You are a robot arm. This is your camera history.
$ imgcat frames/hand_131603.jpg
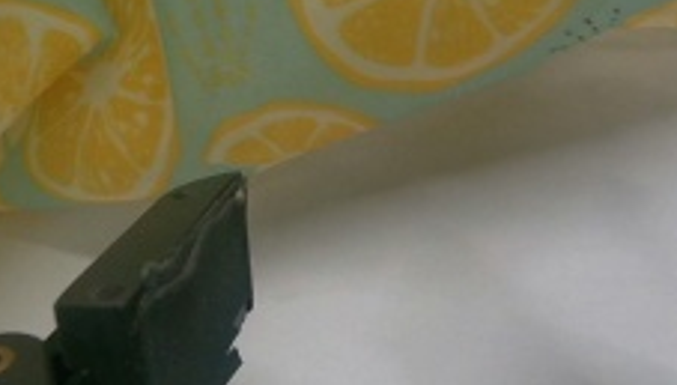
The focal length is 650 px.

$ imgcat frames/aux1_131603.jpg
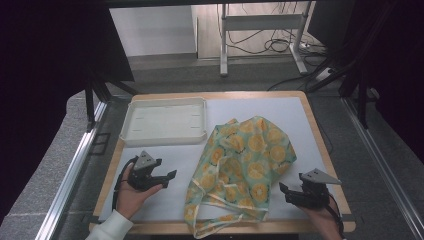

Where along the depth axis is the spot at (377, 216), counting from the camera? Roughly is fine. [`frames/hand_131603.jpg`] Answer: 16cm.
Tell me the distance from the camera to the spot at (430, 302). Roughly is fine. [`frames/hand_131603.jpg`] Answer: 14cm.
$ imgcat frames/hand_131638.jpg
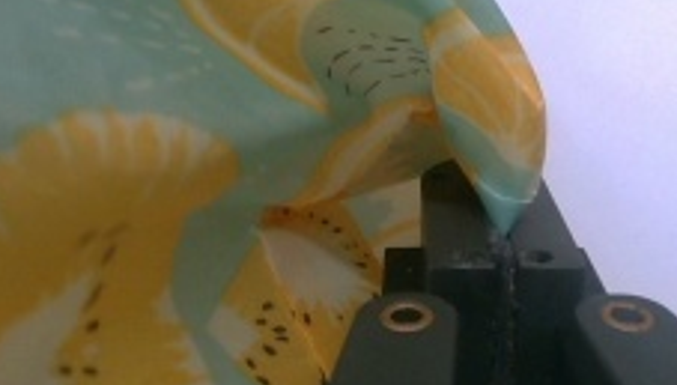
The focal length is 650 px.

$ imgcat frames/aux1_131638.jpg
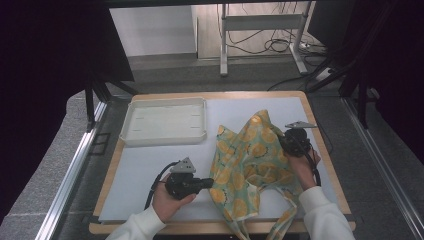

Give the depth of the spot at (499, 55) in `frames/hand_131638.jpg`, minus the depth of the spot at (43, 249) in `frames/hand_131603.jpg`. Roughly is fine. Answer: -7cm.
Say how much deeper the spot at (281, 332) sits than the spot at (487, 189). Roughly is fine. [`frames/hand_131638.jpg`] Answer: 3cm.
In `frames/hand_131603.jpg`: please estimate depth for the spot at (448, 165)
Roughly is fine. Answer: 16cm.
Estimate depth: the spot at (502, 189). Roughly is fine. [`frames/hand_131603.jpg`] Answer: 15cm.
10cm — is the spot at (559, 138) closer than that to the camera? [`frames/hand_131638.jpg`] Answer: No.
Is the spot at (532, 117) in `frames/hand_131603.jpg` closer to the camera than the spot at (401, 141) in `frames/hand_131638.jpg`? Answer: No.
